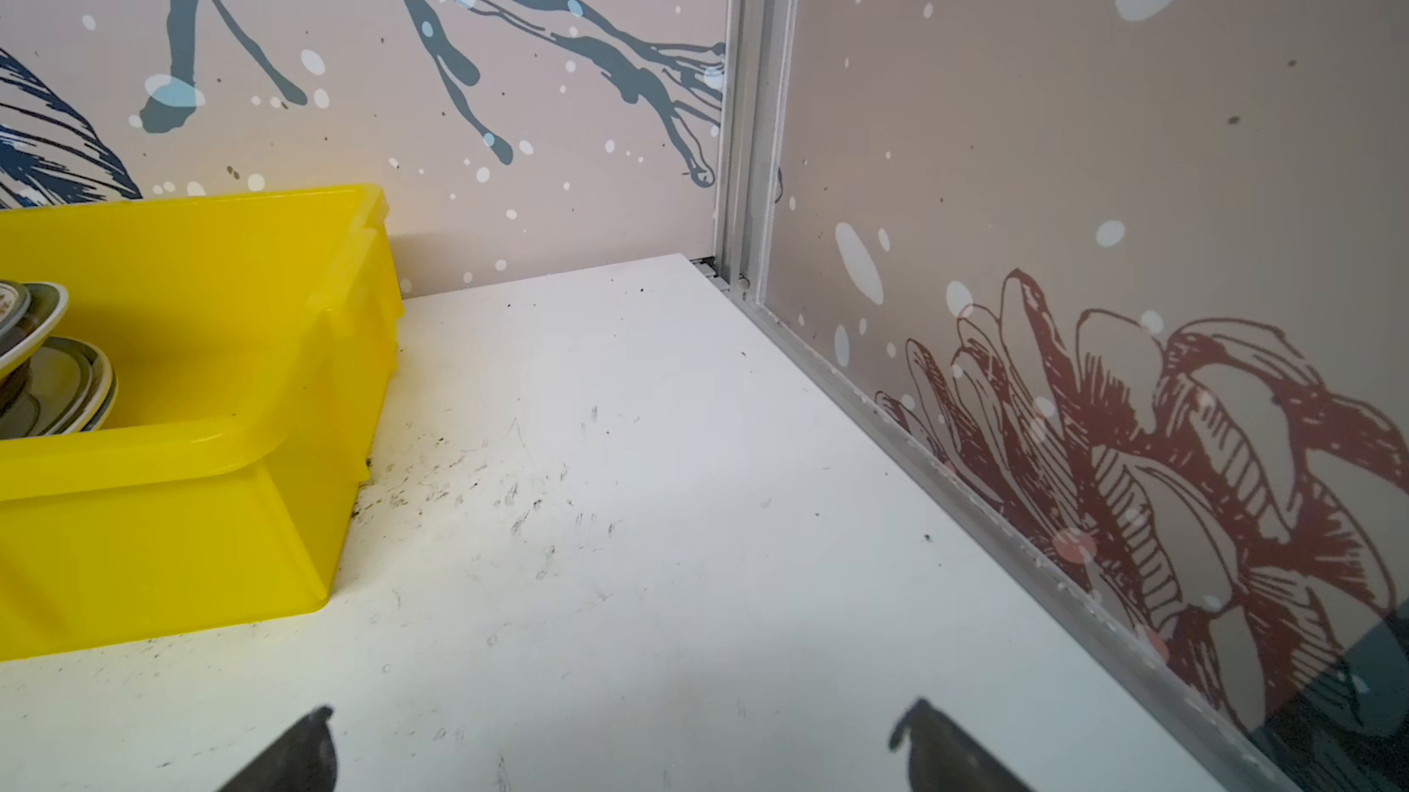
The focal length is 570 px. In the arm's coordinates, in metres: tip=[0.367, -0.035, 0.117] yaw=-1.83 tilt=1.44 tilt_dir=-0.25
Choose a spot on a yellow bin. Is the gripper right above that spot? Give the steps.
Yellow bin: at (163, 524)
Going straight down, the gripper lands: below the picture
Error right in the picture: about -0.156 m
Error up in the picture: about 0.089 m
Picture right, in the arm's axes = (cos(yaw), sin(yaw)) = (cos(-1.83), sin(-1.83)) = (-0.256, -0.967)
Picture up, in the arm's axes = (-sin(yaw), cos(yaw)) = (0.967, -0.256)
Move = error right * picture right + error up * picture up = -0.156 * (-0.256, -0.967) + 0.089 * (0.967, -0.256) = (0.126, 0.128) m
Goal = tip + move = (0.367, -0.035) + (0.126, 0.128) = (0.493, 0.093) m
Length of the move = sqrt(0.126^2 + 0.128^2) = 0.180 m
Lined up (within 0.02 m)? 0.180 >= 0.02, so no
